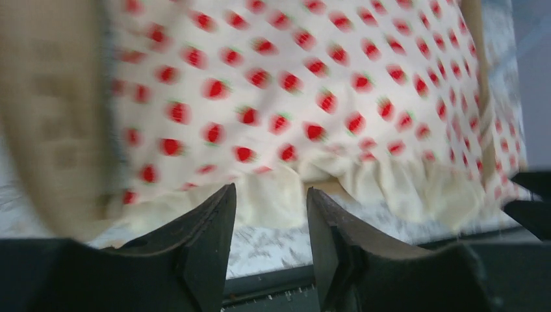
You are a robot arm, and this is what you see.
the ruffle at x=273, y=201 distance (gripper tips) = 12.7 centimetres
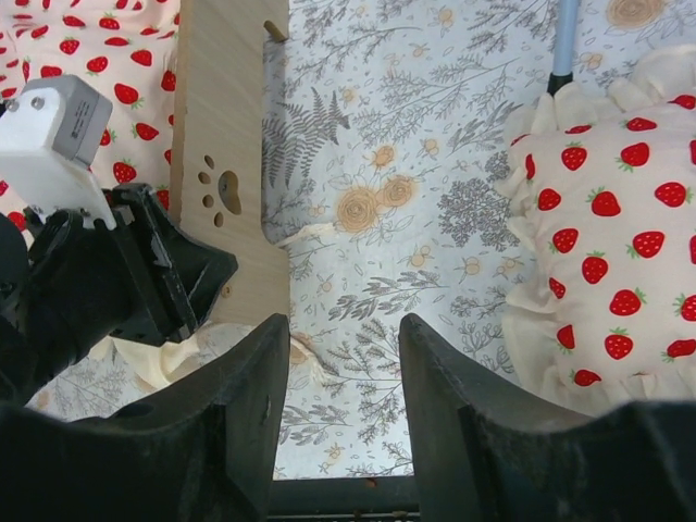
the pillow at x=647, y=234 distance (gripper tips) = 23.4 centimetres
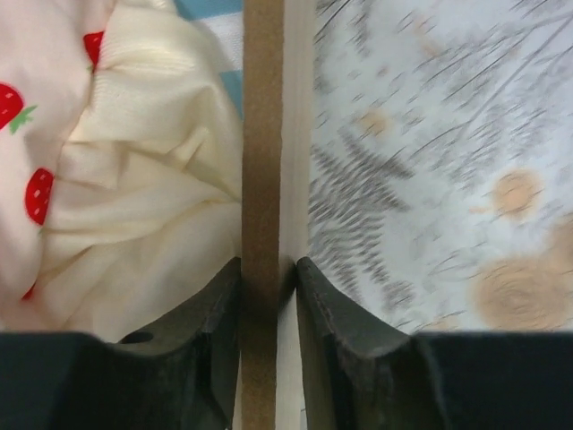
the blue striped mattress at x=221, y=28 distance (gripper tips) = 16.0 centimetres
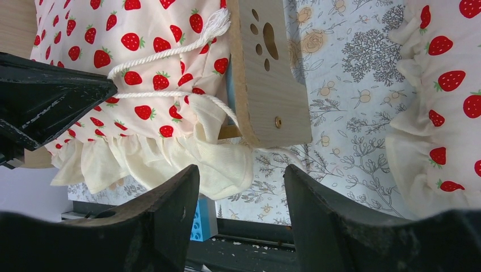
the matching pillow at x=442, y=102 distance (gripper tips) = 18.4 centimetres
